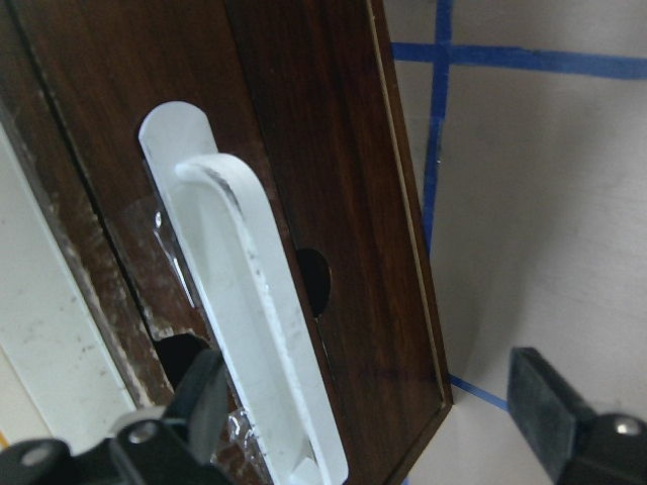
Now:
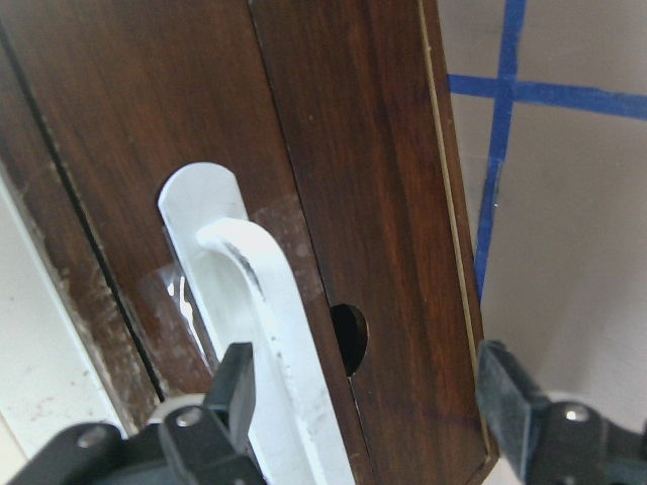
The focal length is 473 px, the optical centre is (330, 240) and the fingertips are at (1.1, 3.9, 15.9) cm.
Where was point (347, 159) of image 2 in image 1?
[305, 112]
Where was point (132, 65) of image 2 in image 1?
[112, 6]
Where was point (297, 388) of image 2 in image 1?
[275, 304]
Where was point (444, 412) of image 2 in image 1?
[402, 357]
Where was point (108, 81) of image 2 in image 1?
[90, 19]
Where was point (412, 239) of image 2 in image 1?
[367, 193]
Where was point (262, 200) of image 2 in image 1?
[231, 143]
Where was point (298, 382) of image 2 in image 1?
[276, 298]
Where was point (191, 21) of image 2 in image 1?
out of view
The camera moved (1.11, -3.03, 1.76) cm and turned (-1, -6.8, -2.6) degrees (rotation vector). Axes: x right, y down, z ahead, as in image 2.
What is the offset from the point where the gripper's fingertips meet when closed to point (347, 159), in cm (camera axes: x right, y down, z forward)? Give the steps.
In image 1: (305, 112)
Lens distortion: small
Without the rotation = (305, 112) rotated by (1, 6.8, 2.6) degrees = (367, 103)
Parallax in y = 103 − 159 = -56 px
Pixels from centre = 103 − 240 = -137 px
Depth = (focal length × move down − pixels from centre × move ahead) ÷ parallax = (473 × (-3.03) − (-137) × 1.76) ÷ (-56) = (-1433.19 − (-241.12)) ÷ (-56) = -1192.07 ÷ (-56) = 21.3 cm
Right of the camera = (x − centre x) × depth ÷ focal length = (347 − 330) × 21.3 ÷ 473 = 0.8 cm
Down from the camera = (y − centre y) × depth ÷ focal length = (159 − 240) × 21.3 ÷ 473 = -3.6 cm
Offset = (right, down, depth) − fingertips = (0.8, -3.6, 21.3) − (1.1, 3.9, 15.9) = (-0.3, -7.5, 5.4) cm
Would closing now pinch that exact spot? no
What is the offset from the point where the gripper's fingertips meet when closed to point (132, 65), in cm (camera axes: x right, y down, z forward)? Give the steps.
In image 1: (112, 6)
Lens distortion: small
Without the rotation = (112, 6) rotated by (1, 6.8, 2.6) degrees = (186, -2)
Parallax in y = -2 − 65 = -67 px
Pixels from centre = -2 − 240 = -242 px
Depth = (focal length × move down − pixels from centre × move ahead) ÷ parallax = (473 × (-3.03) − (-242) × 1.76) ÷ (-67) = (-1433.19 − (-425.92)) ÷ (-67) = -1007.27 ÷ (-67) = 15.0 cm
Right of the camera = (x − centre x) × depth ÷ focal length = (132 − 330) × 15.0 ÷ 473 = -6.3 cm
Down from the camera = (y − centre y) × depth ÷ focal length = (65 − 240) × 15.0 ÷ 473 = -5.5 cm
Offset = (right, down, depth) − fingertips = (-6.3, -5.5, 15.0) − (1.1, 3.9, 15.9) = (-7.4, -9.4, -0.9) cm
Would closing now pinch that exact spot? no
